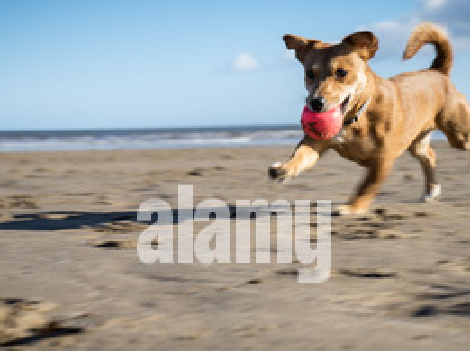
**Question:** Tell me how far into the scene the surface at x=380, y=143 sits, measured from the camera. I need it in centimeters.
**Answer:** 110.0

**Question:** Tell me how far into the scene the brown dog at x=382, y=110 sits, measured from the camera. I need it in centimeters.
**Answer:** 109.5

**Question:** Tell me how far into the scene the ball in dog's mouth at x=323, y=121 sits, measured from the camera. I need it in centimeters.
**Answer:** 102.7

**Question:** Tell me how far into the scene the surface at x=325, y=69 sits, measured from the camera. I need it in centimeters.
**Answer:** 104.7

